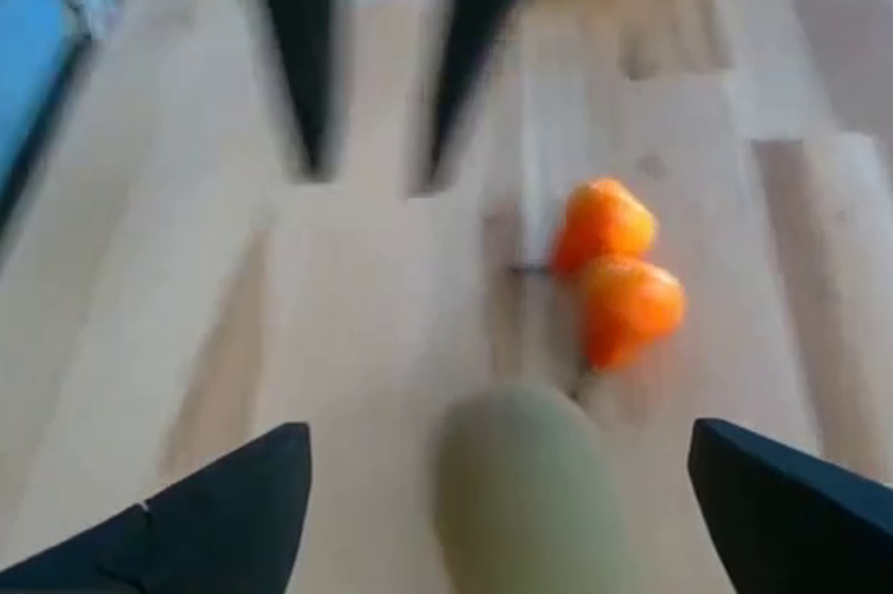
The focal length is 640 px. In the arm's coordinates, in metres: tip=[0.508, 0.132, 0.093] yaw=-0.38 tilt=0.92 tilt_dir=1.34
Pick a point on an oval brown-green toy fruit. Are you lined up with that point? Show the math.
Oval brown-green toy fruit: at (537, 509)
Going straight down, the gripper lands at: (550, 559)
Gap right in the image ≈ -0.003 m
Gap up in the image ≈ 0.014 m
Image right, in the arm's axes = (cos(yaw), sin(yaw)) = (cos(-0.38), sin(-0.38)) = (0.929, -0.371)
Image up, in the arm's axes = (-sin(yaw), cos(yaw)) = (0.371, 0.929)
Move = gap right × image right + gap up × image up = -0.003 × (0.929, -0.371) + 0.014 × (0.371, 0.929) = (0.002, 0.014) m
New position = tip + move = (0.508, 0.132) + (0.002, 0.014) = (0.510, 0.146) m
Length of the move = √(0.002² + 0.014²) = 0.014 m
Lined up (within 0.02 m)? 0.014 < 0.02, so yes
